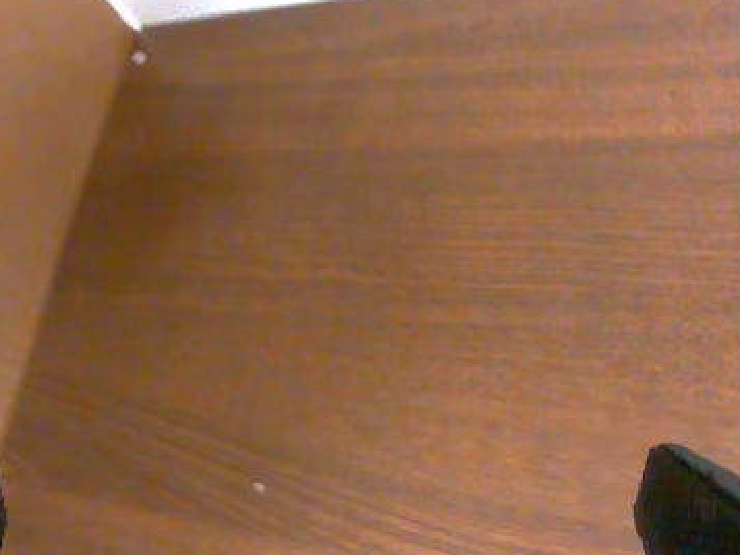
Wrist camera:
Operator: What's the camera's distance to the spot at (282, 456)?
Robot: About 43.8 cm.
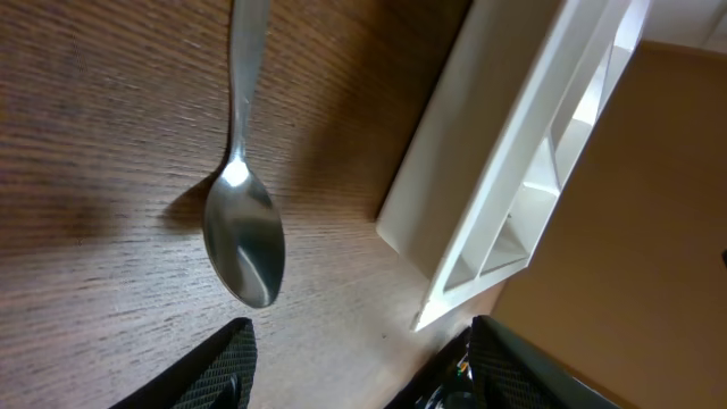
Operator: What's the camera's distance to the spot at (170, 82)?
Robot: About 8.2 cm.
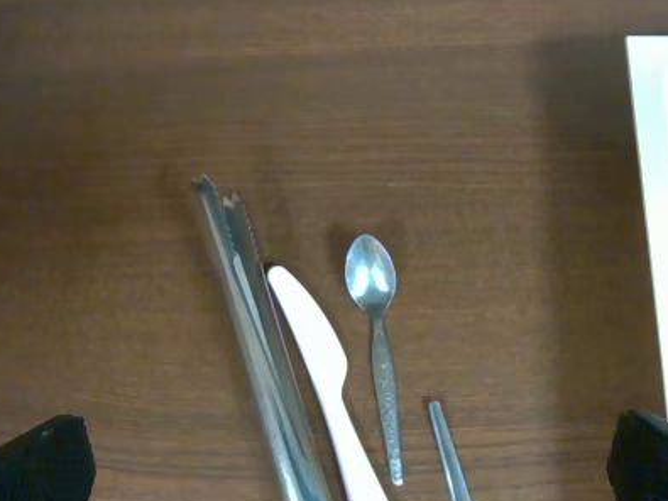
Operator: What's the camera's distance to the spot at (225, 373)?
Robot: About 31.5 cm.
